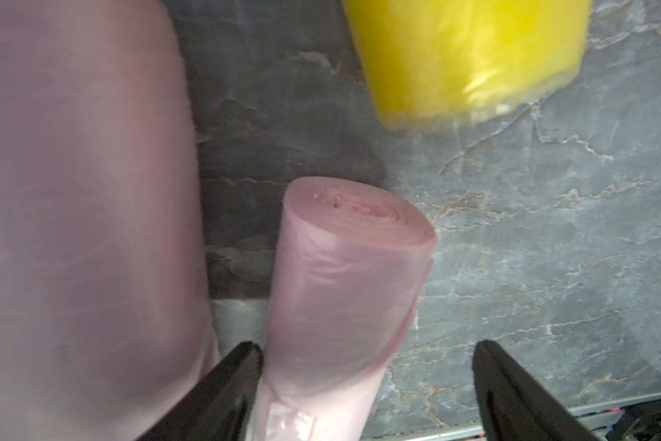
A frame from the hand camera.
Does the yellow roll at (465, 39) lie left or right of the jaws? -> Right.
